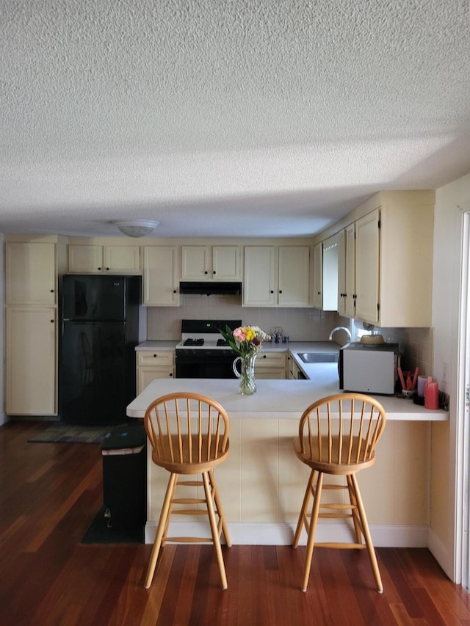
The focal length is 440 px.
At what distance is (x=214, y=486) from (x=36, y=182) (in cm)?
197

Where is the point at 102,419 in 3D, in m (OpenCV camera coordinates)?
(-1.45, 1.16, 4.75)

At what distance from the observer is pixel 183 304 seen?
544 centimetres

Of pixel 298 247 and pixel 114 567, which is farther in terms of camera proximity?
pixel 298 247

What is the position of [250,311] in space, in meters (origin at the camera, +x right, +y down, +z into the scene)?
(0.20, -0.02, 5.47)

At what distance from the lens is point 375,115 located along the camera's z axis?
1.48 m

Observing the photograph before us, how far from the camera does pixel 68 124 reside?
62.1 inches

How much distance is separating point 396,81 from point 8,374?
16.0 feet

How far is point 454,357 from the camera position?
7.69 ft

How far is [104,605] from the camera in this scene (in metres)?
2.11

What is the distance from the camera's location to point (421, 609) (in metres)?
2.10

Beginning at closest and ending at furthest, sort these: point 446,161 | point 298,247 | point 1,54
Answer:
point 1,54
point 446,161
point 298,247

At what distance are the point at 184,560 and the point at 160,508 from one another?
337mm

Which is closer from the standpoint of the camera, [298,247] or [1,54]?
[1,54]

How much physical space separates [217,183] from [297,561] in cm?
219

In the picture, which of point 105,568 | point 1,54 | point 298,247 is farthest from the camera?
point 298,247

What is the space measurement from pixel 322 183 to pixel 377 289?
74cm

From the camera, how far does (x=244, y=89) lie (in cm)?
130

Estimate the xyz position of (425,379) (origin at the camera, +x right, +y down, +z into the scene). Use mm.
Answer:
(1131, 397, 2586)

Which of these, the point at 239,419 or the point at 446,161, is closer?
the point at 446,161

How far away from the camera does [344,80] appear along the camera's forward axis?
48.7 inches

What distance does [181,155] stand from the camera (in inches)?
75.1

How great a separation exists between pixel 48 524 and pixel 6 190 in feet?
7.03
